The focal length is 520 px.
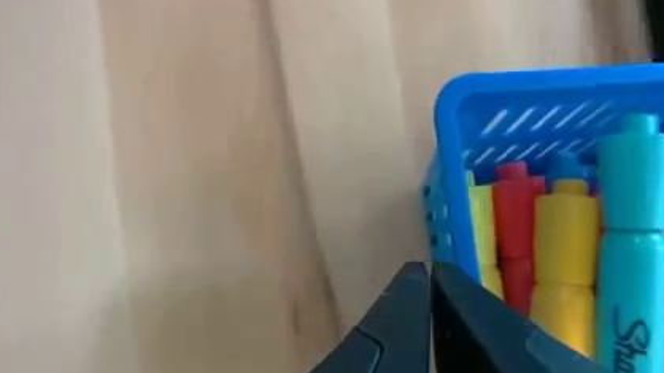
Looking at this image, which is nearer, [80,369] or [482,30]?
[80,369]

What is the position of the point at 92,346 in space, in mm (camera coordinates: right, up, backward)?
(-64, -44, -147)

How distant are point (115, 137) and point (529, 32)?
137mm

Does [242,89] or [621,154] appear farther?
[242,89]

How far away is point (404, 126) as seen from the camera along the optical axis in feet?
0.540

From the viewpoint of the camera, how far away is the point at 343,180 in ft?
0.525

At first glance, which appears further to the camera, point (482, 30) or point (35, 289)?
point (482, 30)

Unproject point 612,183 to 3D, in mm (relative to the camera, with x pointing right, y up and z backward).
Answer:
(70, 1, -122)

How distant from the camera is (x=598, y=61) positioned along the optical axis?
0.175 m

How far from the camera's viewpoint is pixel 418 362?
64 millimetres

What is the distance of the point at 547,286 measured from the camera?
0.410 feet

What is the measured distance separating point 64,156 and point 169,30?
47 mm

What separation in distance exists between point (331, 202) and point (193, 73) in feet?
0.183

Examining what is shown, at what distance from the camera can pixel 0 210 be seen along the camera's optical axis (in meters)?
0.149

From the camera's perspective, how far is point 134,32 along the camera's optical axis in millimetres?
159

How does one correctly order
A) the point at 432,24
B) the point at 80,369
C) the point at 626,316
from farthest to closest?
the point at 432,24, the point at 80,369, the point at 626,316

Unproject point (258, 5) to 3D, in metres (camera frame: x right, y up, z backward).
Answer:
(-0.022, 0.056, -0.164)

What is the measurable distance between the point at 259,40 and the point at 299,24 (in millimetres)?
13

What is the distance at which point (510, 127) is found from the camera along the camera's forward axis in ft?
0.405

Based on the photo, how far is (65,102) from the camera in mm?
155

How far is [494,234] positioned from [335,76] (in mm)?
69

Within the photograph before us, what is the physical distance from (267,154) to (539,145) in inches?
3.09

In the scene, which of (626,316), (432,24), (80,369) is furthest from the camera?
(432,24)
